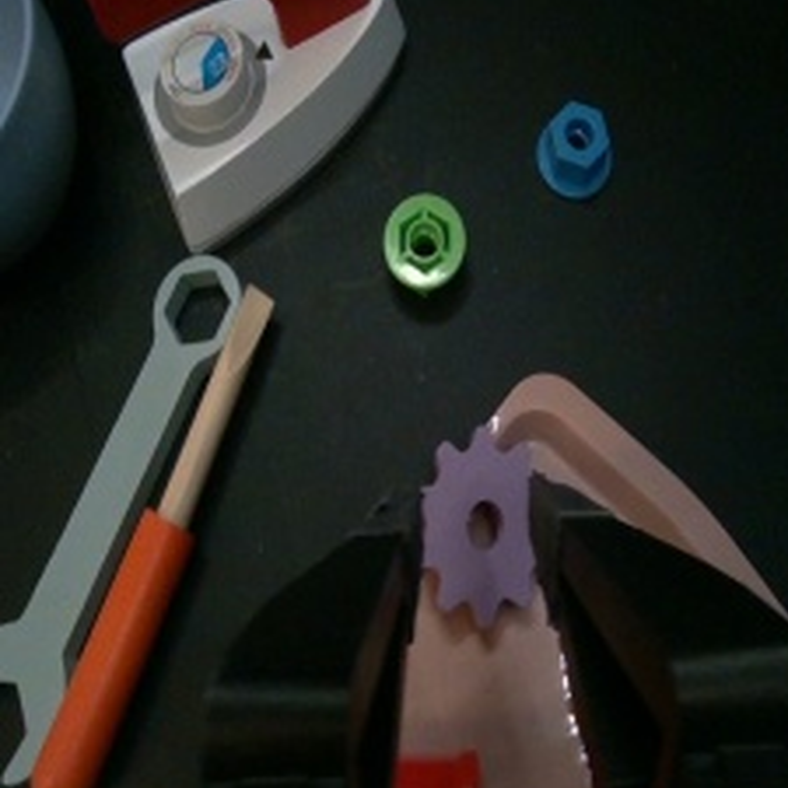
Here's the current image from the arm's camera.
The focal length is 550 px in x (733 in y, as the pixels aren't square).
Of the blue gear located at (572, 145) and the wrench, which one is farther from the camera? blue gear
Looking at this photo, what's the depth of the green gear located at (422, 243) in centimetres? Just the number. 23.1
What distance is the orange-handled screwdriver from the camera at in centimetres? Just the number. 18.7
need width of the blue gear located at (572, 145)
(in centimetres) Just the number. 3.2
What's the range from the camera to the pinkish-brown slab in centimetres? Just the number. 20.5
